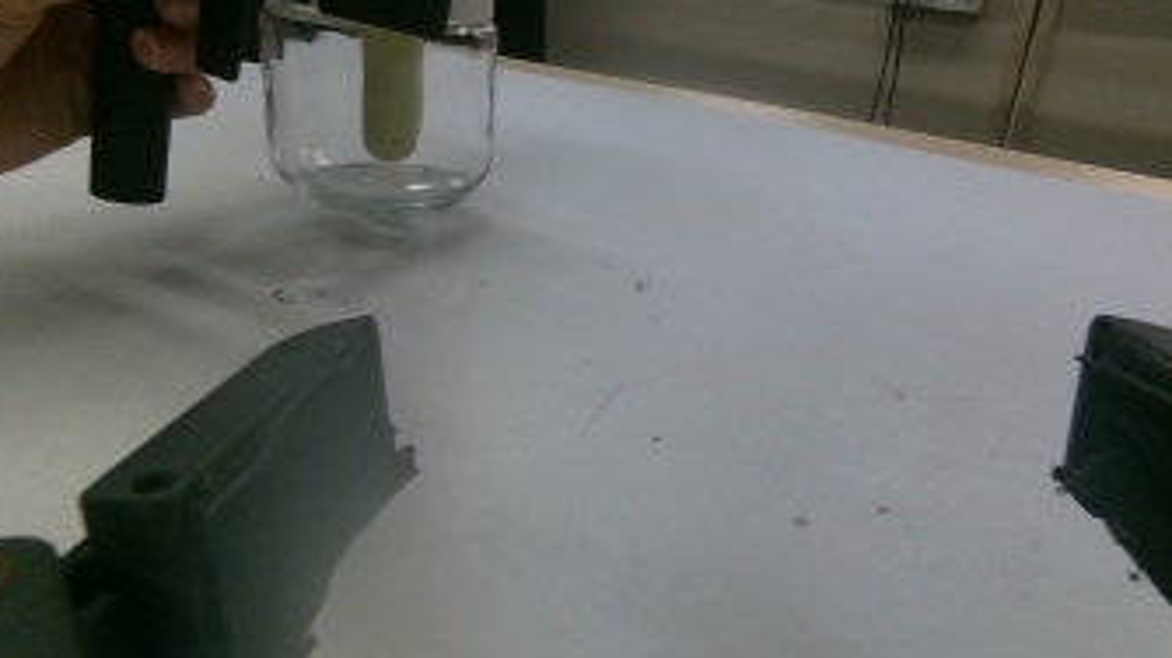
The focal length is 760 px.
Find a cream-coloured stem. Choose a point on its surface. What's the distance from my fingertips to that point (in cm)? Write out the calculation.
Where the fingertips would meet: at (720, 341), depth ≈ 11.2 cm
Cream-coloured stem: at (390, 50), depth ≈ 27.1 cm
Ahead = object depth − fingertip depth = 27.1 − 11.2 = 15.9 cm
Right of the fingertips ≈ -10.5 cm
Down from the fingertips ≈ -9.5 cm
Distance = √(ahead² + right² + down²) = √(15.9² + (-10.5)² + (-9.5)²) = 21.3 cm
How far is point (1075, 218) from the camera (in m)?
0.35
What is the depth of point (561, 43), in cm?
176.3
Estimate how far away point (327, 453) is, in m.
0.08
